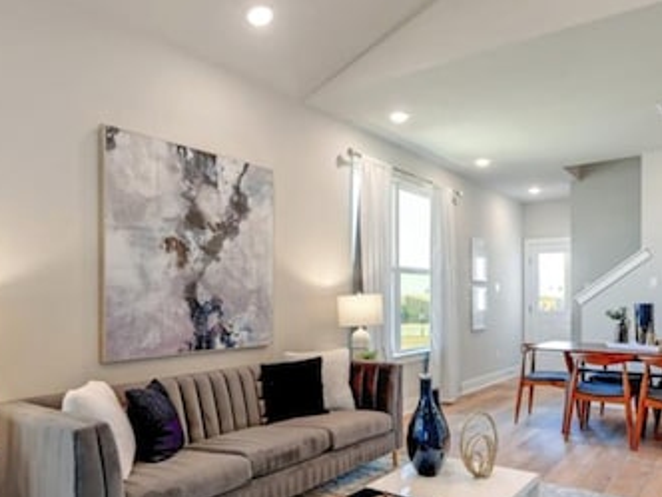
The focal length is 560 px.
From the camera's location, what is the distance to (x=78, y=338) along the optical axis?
9.98 feet

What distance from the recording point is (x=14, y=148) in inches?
113

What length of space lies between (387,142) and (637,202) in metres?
3.23

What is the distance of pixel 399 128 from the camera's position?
5.19m

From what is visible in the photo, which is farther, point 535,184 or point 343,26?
point 535,184

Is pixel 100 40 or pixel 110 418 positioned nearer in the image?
pixel 110 418

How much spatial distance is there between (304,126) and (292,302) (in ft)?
4.63

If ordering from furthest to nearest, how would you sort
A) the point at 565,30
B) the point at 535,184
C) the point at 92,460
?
the point at 535,184 → the point at 565,30 → the point at 92,460

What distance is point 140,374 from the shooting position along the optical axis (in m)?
3.29

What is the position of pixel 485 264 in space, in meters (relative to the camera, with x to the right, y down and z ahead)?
(2.09, 0.23, 7.36)

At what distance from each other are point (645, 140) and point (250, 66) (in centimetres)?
383

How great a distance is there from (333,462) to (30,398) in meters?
1.64

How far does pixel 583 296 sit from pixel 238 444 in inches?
176

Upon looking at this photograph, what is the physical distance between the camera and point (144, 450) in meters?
2.68

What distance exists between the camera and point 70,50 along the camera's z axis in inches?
124

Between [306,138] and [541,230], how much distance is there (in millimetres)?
5414

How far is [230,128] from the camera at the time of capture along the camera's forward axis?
396 cm

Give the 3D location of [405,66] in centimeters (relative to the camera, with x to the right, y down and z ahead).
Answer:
(53, -122, 389)

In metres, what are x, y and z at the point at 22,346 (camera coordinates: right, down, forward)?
(-1.50, 0.49, 2.82)

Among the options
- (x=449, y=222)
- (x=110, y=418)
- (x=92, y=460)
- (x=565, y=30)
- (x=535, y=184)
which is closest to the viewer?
(x=92, y=460)

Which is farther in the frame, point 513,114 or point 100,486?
point 513,114

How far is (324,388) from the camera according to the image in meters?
3.75

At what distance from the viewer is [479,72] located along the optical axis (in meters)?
3.84
